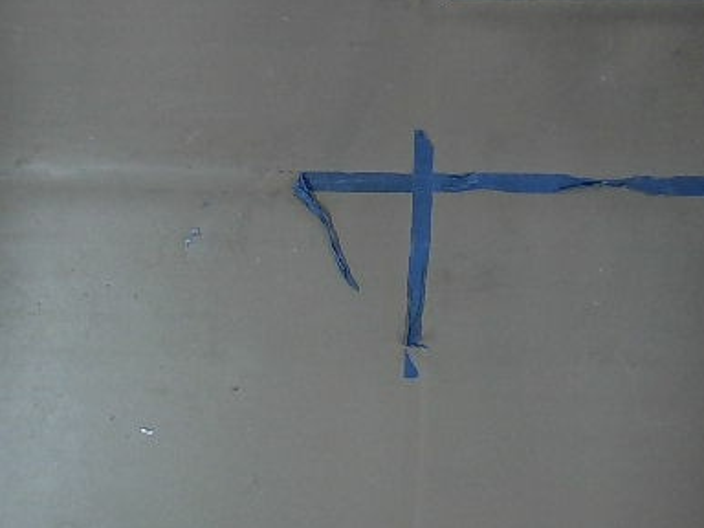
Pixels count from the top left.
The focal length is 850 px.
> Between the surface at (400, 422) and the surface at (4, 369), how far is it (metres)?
Looks like 0.212 metres.
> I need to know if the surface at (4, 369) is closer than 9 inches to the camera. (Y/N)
N
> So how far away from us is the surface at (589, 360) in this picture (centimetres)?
Estimated at 45.6 centimetres.
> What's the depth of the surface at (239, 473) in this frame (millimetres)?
Estimated at 450 millimetres.
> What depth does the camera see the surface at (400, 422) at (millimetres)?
I'd say 453 millimetres.
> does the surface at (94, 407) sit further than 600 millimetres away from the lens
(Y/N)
N
